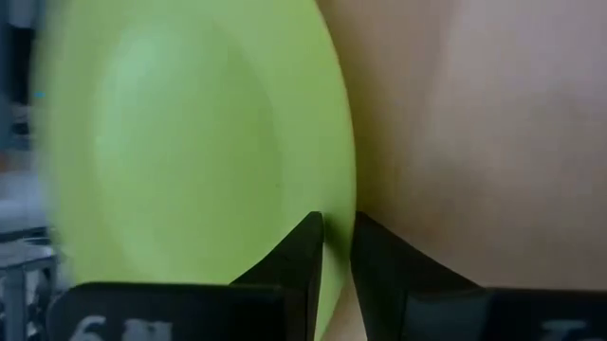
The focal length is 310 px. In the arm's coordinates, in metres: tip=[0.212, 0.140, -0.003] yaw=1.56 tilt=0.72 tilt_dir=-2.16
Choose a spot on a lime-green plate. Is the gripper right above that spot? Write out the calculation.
Lime-green plate: at (190, 161)
Going straight down, the gripper lands at: (334, 226)
Offset right in the image: about -0.082 m
Offset up in the image: about 0.026 m
Image right, in the arm's axes = (cos(yaw), sin(yaw)) = (cos(1.56), sin(1.56)) = (0.011, 1.000)
Image up, in the arm's axes = (-sin(yaw), cos(yaw)) = (-1.000, 0.011)
Move = offset right * image right + offset up * image up = -0.082 * (0.011, 1.000) + 0.026 * (-1.000, 0.011) = (-0.027, -0.082) m
Target = tip + move = (0.212, 0.140) + (-0.027, -0.082) = (0.185, 0.058) m
Distance to move = sqrt((-0.027)^2 + (-0.082)^2) = 0.086 m
Lined up (within 0.02 m)? 0.086 >= 0.02, so no
